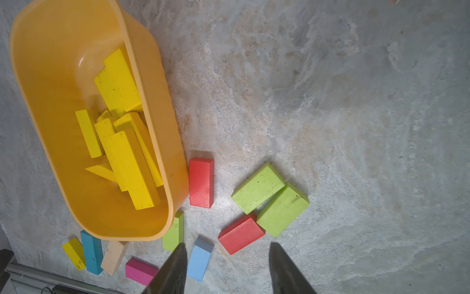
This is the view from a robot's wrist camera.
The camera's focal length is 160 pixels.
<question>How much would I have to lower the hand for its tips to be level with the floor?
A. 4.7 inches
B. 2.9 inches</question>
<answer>A.</answer>
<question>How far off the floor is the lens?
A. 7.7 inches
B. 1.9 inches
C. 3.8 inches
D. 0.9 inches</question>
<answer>A.</answer>
